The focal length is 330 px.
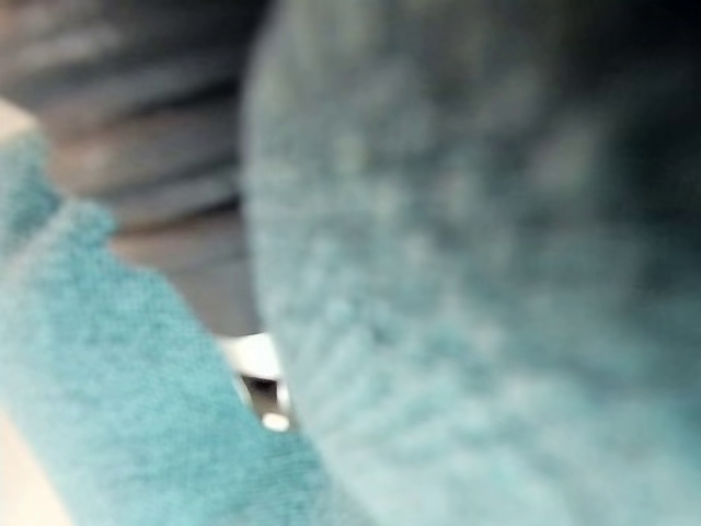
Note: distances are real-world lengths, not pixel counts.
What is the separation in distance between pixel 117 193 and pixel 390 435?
0.279 feet

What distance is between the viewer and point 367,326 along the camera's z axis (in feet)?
0.26

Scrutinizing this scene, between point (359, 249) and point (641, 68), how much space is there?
0.170ft

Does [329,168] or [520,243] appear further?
[329,168]

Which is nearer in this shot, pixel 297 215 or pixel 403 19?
pixel 403 19

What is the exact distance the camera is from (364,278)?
0.251 ft

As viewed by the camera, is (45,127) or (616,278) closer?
(616,278)

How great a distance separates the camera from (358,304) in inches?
3.11

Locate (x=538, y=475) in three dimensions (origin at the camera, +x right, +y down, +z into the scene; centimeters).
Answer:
(3.6, 3.6, 6.0)

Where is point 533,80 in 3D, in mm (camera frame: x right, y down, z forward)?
(28, -28, 47)

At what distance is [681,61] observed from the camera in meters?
0.03

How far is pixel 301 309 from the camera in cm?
7.1

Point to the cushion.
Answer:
[461,275]

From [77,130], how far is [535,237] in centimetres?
8.3

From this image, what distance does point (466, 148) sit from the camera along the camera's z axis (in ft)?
0.14

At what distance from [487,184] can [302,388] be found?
0.195 feet

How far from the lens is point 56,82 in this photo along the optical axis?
0.172 ft

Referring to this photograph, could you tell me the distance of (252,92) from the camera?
0.07m
